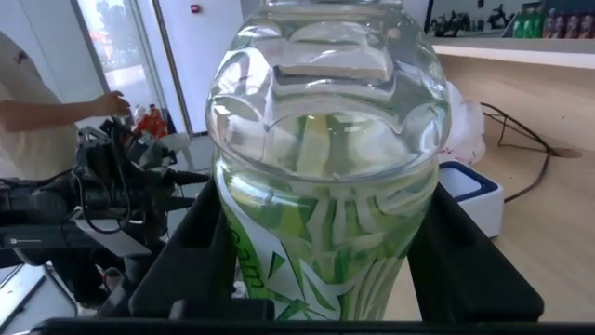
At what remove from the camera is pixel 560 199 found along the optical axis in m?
0.411

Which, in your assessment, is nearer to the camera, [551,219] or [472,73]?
[551,219]

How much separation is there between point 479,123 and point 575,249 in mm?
250

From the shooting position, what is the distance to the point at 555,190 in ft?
1.412

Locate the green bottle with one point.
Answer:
(324, 186)

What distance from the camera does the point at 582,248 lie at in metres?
0.328

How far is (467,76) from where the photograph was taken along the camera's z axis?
82.4 cm

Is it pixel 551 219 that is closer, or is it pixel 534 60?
pixel 551 219

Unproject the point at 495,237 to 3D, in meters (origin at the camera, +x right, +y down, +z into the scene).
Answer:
(0.243, 0.087, 0.366)

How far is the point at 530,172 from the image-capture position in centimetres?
48.3

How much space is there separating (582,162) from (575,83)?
0.147 meters

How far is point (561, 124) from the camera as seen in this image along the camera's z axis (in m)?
0.562

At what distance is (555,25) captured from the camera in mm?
1593

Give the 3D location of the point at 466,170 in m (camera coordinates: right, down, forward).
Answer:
(0.216, 0.006, 0.384)

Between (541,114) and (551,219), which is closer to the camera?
(551,219)

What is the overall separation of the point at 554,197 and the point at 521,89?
335 mm

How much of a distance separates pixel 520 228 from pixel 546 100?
0.366 m

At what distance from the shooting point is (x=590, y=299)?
27.4 centimetres
